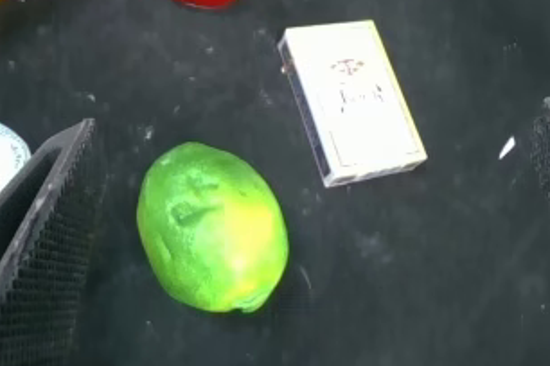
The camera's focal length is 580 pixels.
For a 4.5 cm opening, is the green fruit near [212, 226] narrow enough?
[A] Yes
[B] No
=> B
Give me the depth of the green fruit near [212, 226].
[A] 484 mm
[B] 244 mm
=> B
